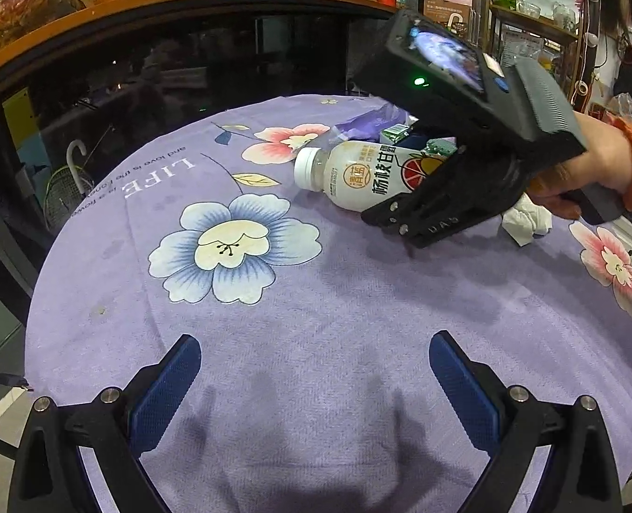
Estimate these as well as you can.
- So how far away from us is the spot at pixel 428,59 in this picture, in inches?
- 3.6 inches.
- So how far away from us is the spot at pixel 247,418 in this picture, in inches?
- 5.2 inches.
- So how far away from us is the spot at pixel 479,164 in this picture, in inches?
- 4.8 inches.
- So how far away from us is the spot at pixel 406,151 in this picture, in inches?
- 8.3 inches.
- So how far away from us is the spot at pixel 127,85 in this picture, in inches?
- 41.9 inches.
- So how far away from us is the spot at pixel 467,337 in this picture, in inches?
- 6.4 inches.
